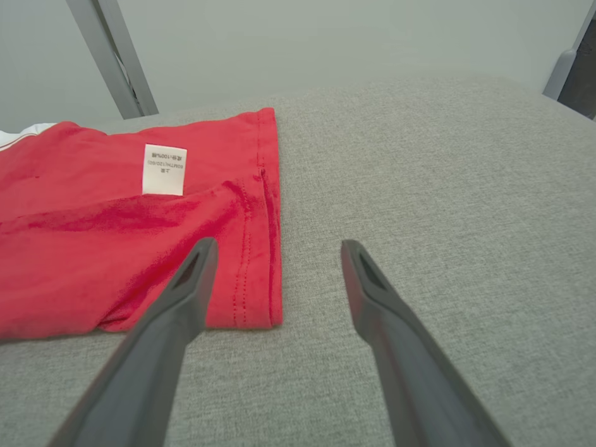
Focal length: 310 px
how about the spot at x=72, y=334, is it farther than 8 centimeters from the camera yes
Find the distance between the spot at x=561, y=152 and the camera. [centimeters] Roughly 25.4 centimeters from the viewpoint.
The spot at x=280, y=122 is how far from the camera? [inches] 11.8 inches, roughly.
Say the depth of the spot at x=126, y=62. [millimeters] 548 millimeters or so.
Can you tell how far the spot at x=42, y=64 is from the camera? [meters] The depth is 0.508 meters.
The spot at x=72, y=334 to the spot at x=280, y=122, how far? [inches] ~9.3 inches
